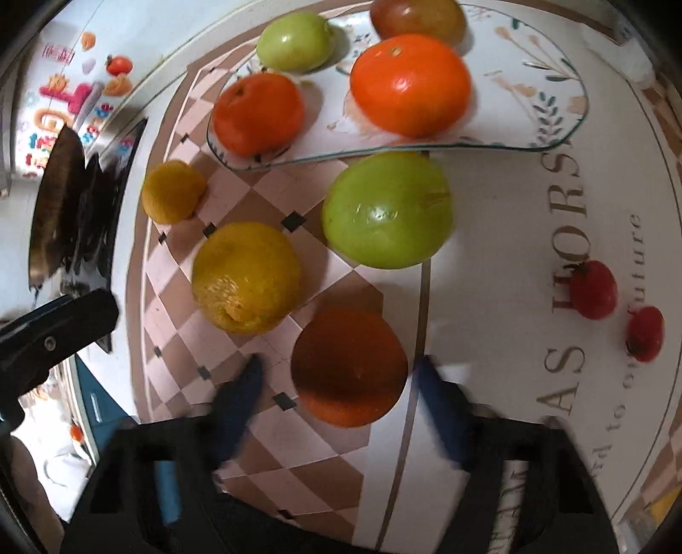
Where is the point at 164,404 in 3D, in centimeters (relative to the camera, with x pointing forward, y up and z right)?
(22.5, -12.7, -19.4)

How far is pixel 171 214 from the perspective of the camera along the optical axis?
0.581 ft

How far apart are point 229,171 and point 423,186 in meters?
0.17

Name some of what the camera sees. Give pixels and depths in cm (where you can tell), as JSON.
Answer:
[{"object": "green apple", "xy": [387, 210], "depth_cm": 9.3}, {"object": "shaded orange", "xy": [350, 367], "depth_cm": 9.5}, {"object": "bench", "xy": [490, 256], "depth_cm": 12.1}, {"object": "smaller yellow fruit", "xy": [173, 191], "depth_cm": 16.7}, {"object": "yellow citrus", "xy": [246, 277], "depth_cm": 11.3}, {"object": "glass plate", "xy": [554, 85]}]

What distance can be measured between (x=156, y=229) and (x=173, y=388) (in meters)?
0.17

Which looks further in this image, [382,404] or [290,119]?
[290,119]

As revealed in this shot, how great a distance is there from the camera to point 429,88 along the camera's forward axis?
8.4cm

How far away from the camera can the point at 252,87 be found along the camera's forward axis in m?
0.12

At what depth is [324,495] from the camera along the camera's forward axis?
0.497ft

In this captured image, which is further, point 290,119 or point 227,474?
point 227,474

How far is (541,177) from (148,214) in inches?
11.24

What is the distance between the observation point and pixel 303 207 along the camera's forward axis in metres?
0.16

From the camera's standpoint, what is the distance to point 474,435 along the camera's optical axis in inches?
2.48

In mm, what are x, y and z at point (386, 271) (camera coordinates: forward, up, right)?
(141, 10, 26)

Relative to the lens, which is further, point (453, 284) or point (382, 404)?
point (453, 284)

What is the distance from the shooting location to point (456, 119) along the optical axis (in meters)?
0.10

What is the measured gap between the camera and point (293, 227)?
6.47 inches

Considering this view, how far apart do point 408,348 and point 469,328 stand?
3.4 cm
